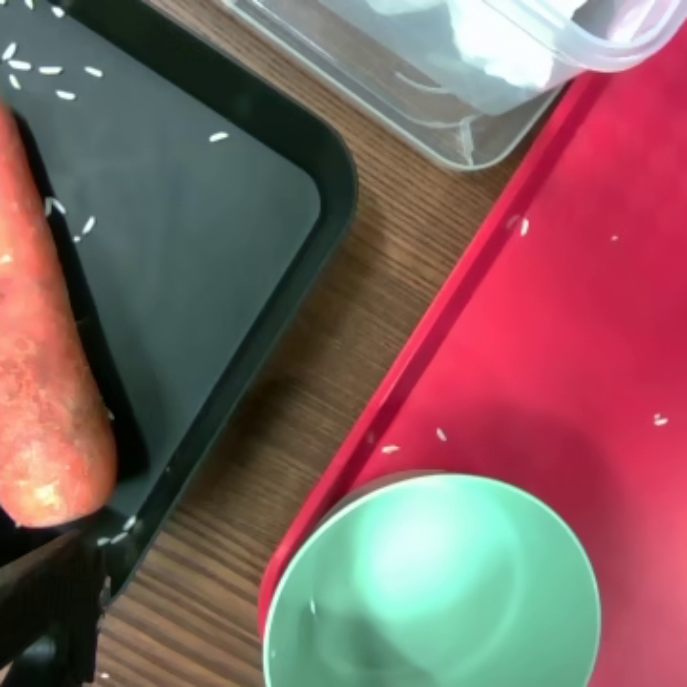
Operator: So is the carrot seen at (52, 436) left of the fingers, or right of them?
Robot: Left
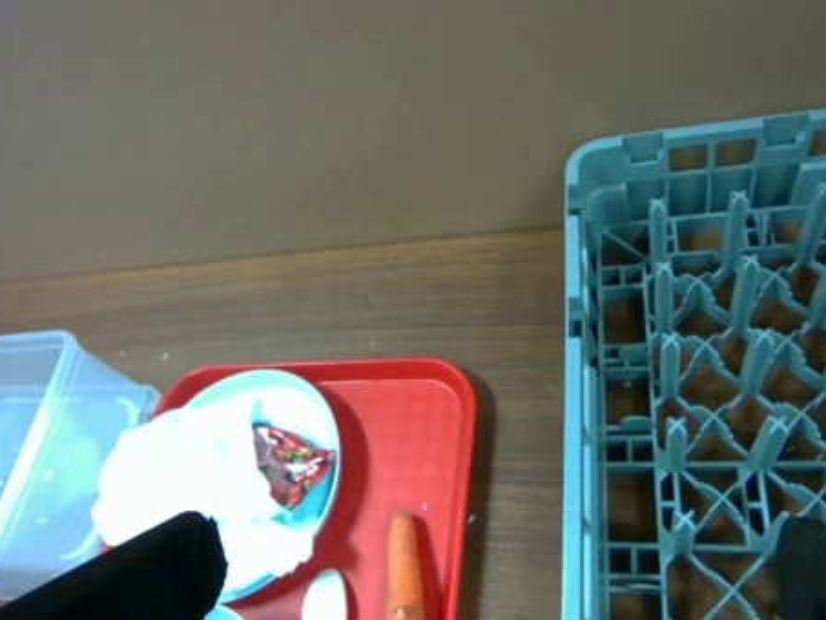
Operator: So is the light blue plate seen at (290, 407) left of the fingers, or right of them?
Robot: Left
